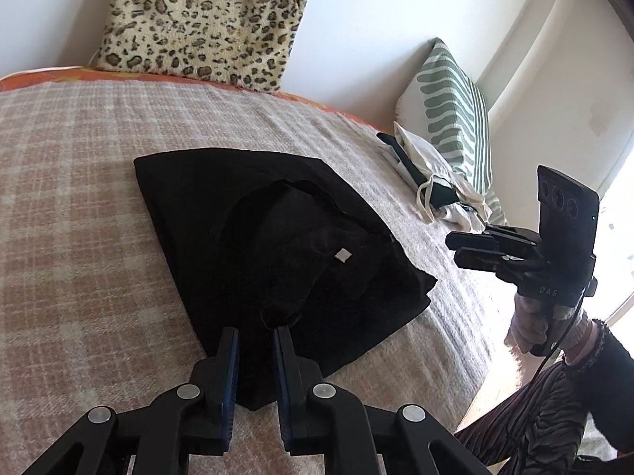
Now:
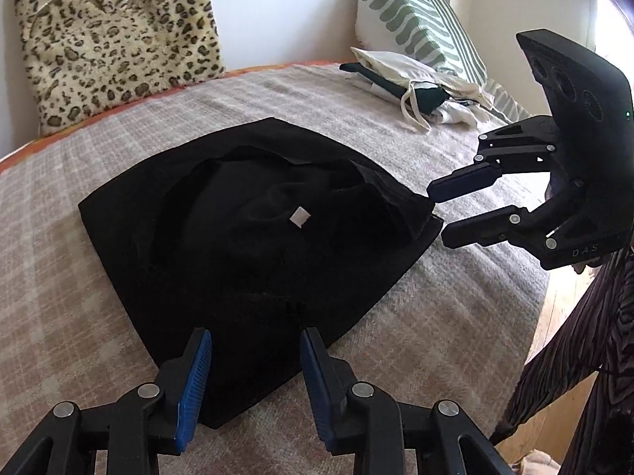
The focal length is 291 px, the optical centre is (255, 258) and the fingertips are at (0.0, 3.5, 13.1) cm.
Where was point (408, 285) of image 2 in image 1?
[394, 340]
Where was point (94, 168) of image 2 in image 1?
[149, 128]
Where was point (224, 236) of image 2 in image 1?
[283, 254]
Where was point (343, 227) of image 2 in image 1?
[367, 281]
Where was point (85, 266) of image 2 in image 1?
[131, 223]
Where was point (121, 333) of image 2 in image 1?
[166, 303]
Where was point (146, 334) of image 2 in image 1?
[194, 316]
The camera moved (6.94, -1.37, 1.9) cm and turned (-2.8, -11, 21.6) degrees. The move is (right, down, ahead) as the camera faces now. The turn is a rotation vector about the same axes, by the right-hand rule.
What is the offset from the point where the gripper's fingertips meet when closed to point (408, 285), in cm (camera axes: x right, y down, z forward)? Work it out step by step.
In image 1: (394, 340)
Lens distortion: too large to triangulate
Estimated depth ≈ 17.0 cm
Right of the camera ≈ 9.9 cm
Down from the camera ≈ 1.8 cm
Offset = (right, down, depth) - fingertips = (9.9, 1.8, 17.0) - (0.0, 3.5, 13.1) = (9.9, -1.7, 3.9) cm
Between the fingers? no
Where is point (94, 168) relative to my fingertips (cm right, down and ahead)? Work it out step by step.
In image 1: (149, 128)
Lens distortion: too large to triangulate
Estimated depth ≈ 27.1 cm
Right of the camera ≈ -17.6 cm
Down from the camera ≈ -9.7 cm
Offset = (right, down, depth) - fingertips = (-17.6, -9.7, 27.1) - (0.0, 3.5, 13.1) = (-17.6, -13.2, 14.0) cm
Between the fingers? no
